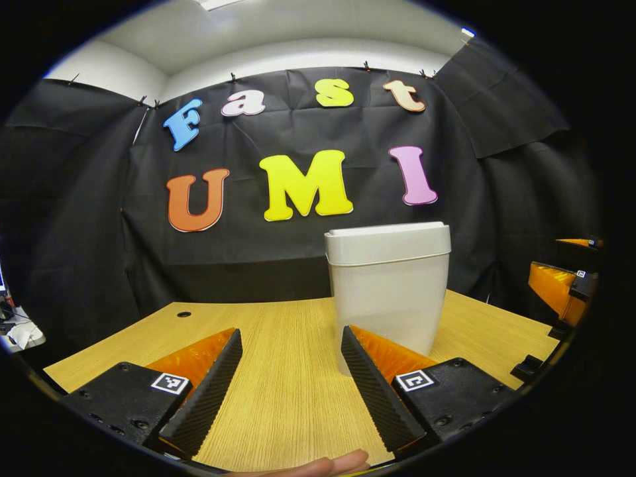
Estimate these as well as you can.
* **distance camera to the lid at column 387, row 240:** 24.9 cm
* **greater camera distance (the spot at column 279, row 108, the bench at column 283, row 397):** The spot at column 279, row 108
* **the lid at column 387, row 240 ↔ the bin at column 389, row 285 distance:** 6.7 cm
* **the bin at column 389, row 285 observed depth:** 25.9 cm
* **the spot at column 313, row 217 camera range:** 78.4 cm
